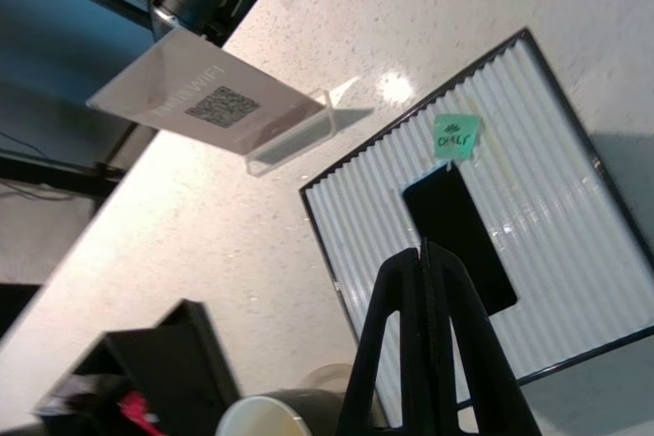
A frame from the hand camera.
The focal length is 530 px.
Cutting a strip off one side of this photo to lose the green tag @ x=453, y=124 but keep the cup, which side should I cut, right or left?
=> right
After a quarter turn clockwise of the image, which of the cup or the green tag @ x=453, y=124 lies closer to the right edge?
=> the green tag
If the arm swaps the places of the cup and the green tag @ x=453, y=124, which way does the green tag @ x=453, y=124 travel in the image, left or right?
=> left
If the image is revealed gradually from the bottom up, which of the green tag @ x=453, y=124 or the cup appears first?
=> the cup
